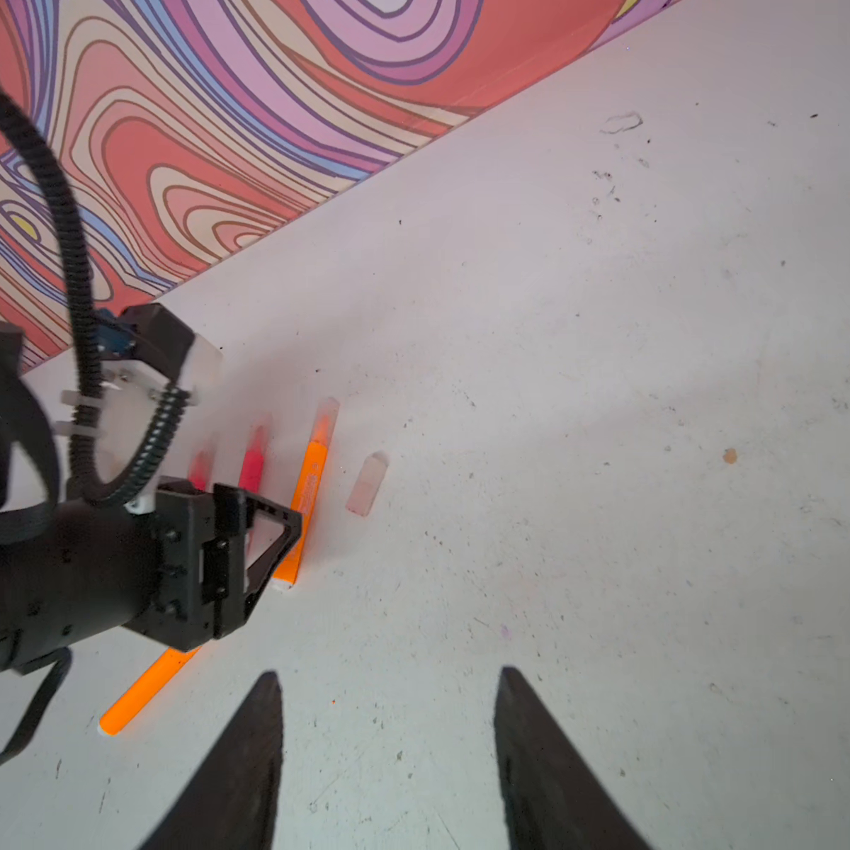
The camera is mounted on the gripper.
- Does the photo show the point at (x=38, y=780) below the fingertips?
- yes
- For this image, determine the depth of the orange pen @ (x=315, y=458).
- 34.8cm
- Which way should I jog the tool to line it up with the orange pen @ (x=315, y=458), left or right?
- left
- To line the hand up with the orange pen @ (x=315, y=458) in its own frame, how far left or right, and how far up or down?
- left 4.3cm, then down 9.1cm
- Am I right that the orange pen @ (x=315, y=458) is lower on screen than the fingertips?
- no
